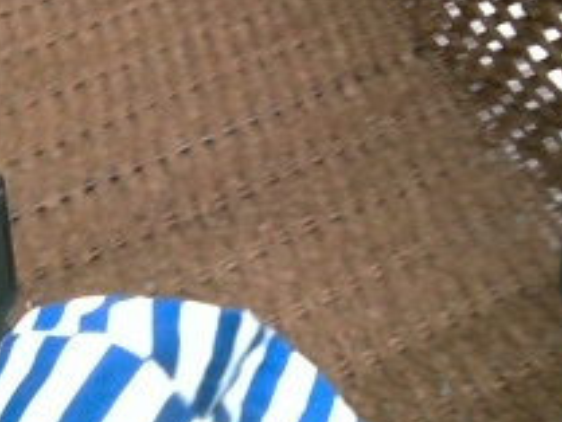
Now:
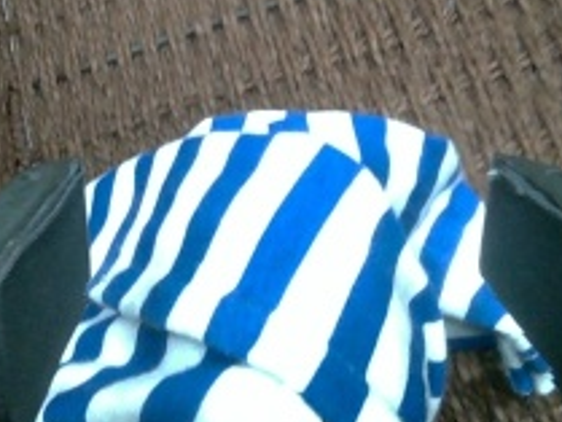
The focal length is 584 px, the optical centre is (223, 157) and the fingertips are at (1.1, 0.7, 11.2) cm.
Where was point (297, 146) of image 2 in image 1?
[92, 344]
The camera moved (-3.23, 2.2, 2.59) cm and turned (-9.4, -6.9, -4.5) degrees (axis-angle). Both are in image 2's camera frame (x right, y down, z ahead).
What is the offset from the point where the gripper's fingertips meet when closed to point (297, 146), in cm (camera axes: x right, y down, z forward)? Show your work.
Match in image 1: (92, 344)
Lens distortion: small
Without the rotation = (92, 344) rotated by (9.4, 6.9, 4.5) degrees = (158, 233)
Shift in x = 158 - 297 = -139 px
Pixels from centre = 158 - 223 = -65 px
Depth = (focal length * move right - pixels from centre * move ahead) / shift = (584 * (-3.23) - (-65) * 2.59) / (-139) = (-1886.32 - (-168.35)) / (-139) = -1717.97 / (-139) = 12.4 cm
Right of the camera = (x - centre x) * depth / focal length = (297 - 223) * 12.4 / 584 = 1.6 cm
Down from the camera = (y - centre y) * depth / focal length = (146 - 157) * 12.4 / 584 = -0.2 cm
From the fingertips = (right, down, depth) - fingertips = (1.6, -0.2, 12.4) - (1.1, 0.7, 11.2) = (0.5, -0.9, 1.2) cm
Would the fingertips close on that exact spot? maybe
